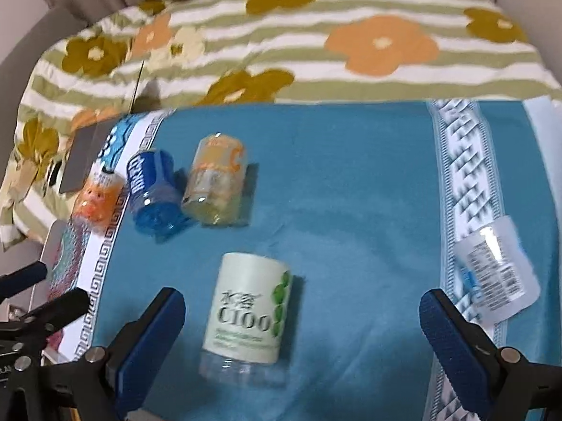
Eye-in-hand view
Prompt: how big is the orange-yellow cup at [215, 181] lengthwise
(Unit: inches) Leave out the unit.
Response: 3.9

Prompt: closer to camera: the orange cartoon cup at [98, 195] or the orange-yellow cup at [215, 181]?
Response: orange-yellow cup

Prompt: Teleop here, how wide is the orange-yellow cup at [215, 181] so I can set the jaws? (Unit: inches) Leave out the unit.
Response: 2.3

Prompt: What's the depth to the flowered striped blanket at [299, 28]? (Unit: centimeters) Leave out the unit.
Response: 73.9

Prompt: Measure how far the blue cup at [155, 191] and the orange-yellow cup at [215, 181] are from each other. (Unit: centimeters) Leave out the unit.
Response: 7.2

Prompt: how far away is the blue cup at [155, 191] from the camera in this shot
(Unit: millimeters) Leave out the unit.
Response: 284

